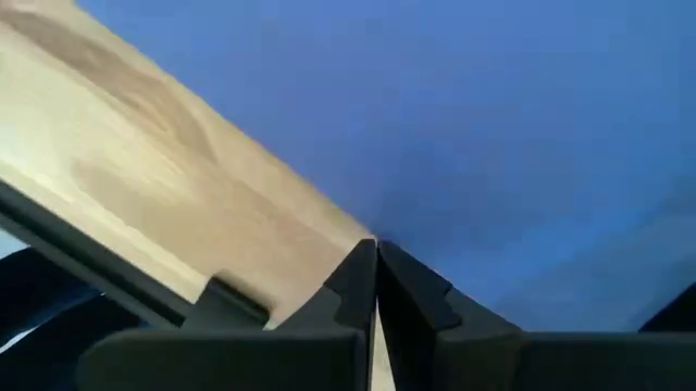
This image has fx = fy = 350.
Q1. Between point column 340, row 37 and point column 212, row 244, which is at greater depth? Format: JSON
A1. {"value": "point column 212, row 244"}

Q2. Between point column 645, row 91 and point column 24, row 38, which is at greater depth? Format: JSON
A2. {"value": "point column 24, row 38"}

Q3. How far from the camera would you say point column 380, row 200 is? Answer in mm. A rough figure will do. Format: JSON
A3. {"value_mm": 110}

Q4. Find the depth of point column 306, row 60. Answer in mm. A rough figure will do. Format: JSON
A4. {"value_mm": 102}

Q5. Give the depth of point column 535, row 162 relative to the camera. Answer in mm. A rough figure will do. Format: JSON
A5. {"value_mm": 101}

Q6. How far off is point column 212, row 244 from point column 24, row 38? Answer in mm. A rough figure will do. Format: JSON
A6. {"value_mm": 89}

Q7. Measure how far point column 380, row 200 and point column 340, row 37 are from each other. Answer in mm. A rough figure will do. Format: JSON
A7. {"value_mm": 49}

